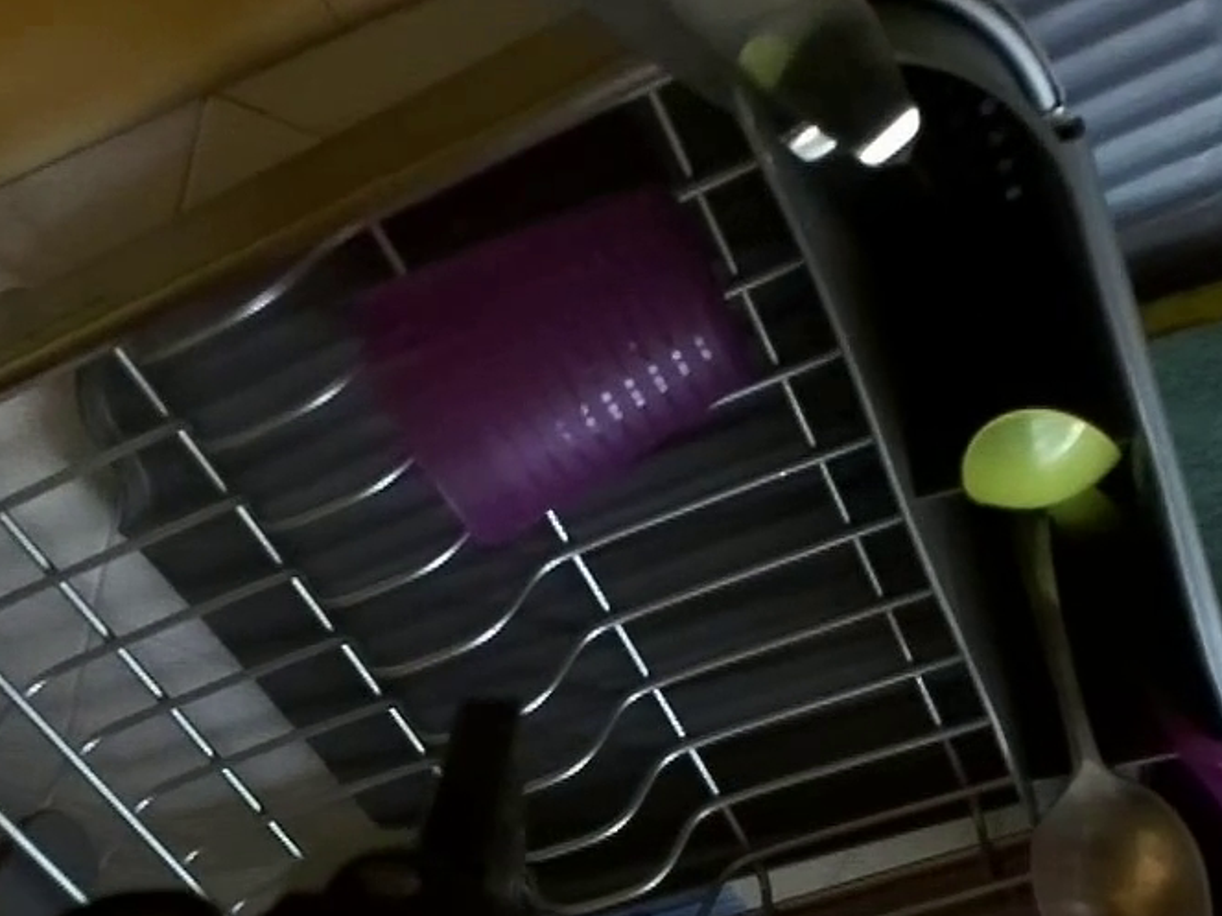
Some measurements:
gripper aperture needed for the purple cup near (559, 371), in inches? approx. 3.4 in
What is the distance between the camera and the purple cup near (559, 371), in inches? approx. 13.1 in
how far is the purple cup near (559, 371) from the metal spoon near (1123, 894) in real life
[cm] approx. 19.0 cm
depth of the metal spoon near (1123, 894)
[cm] approx. 33.5 cm
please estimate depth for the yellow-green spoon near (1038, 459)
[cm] approx. 29.1 cm
